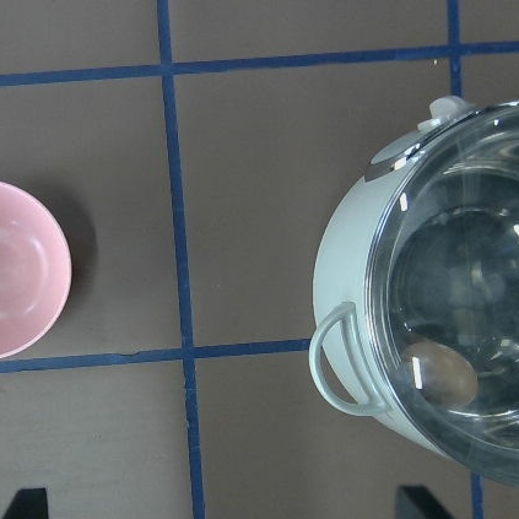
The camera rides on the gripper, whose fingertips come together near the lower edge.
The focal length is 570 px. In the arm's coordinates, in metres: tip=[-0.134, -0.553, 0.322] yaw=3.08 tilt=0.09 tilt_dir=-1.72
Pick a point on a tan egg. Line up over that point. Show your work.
Tan egg: pixel (444, 377)
Where the gripper would land: (185, 359)
Error right in the picture ≈ 0.187 m
Error up in the picture ≈ -0.006 m
Picture right, in the arm's axes = (cos(yaw), sin(yaw)) = (cos(3.08), sin(3.08)) = (-0.998, 0.062)
Picture up, in the arm's axes = (-sin(yaw), cos(yaw)) = (-0.062, -0.998)
Move = error right * picture right + error up * picture up = 0.187 * (-0.998, 0.062) + (-0.006) * (-0.062, -0.998) = (-0.186, 0.018) m
New position = tip + move = (-0.134, -0.553) + (-0.186, 0.018) = (-0.320, -0.535) m
Distance to move = sqrt((-0.186)^2 + 0.018^2) = 0.187 m
Lined up to begin with (within 0.02 m)? 0.187 >= 0.02, so no
